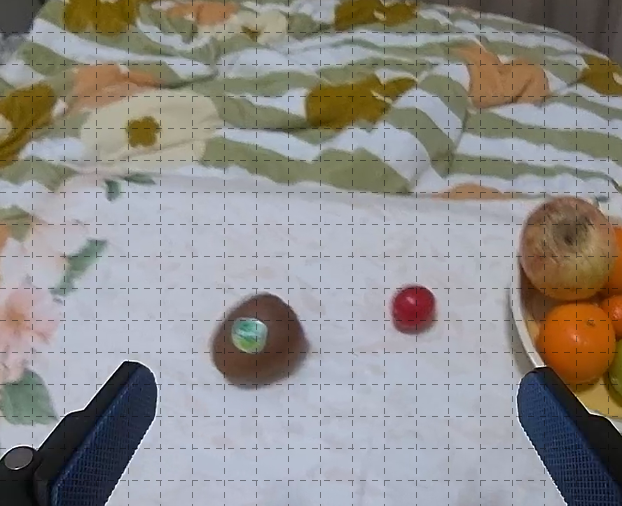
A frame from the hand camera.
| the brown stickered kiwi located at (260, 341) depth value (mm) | 261 |
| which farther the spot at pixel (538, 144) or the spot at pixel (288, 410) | spot at pixel (538, 144) |
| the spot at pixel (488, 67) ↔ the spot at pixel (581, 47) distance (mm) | 471 |
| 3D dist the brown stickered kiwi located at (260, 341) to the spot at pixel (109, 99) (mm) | 738 |
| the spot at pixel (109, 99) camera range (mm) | 774 |
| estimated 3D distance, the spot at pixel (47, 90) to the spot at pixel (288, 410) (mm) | 934 |
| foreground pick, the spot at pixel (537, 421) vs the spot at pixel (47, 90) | spot at pixel (537, 421) |
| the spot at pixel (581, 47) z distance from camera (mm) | 941 |
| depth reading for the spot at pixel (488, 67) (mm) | 781 |
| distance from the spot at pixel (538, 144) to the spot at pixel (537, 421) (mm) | 750 |
